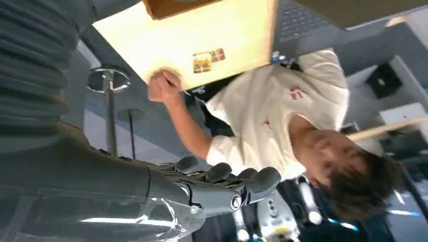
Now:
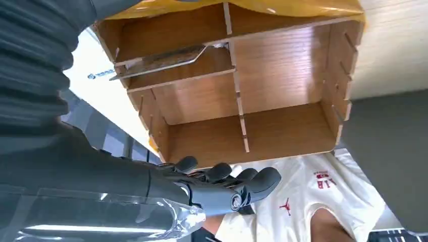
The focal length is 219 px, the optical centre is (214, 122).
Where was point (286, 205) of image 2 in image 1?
[267, 121]
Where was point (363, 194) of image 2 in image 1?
[330, 96]
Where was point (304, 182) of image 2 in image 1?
[280, 98]
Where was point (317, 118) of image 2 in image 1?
out of view
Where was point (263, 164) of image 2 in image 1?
[242, 90]
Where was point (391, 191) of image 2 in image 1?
[335, 14]
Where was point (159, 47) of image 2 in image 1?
out of view
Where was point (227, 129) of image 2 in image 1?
out of view
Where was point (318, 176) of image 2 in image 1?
[291, 90]
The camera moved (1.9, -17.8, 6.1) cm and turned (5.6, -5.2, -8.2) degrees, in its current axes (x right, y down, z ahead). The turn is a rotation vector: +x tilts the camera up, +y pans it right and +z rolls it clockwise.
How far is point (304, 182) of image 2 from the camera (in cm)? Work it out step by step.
Same point in image 1: (280, 98)
Lens distortion: small
Without the rotation = (280, 98) rotated by (-5.6, 5.2, 8.2) degrees = (303, 130)
Shift in y = 130 - 182 = -52 px
Pixels from centre = 130 - 122 = 8 px
Depth = (focal length · move down - pixels from centre · move ahead) / shift = (219 · (-17.8) - 8 · 6.1) / (-52) = (-3898.2 - 48.8) / (-52) = -3947 / (-52) = 75.9 cm
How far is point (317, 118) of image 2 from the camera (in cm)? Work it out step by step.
Same point in image 1: out of view, so can't triangulate
Estimated depth ≈ 25.3 cm
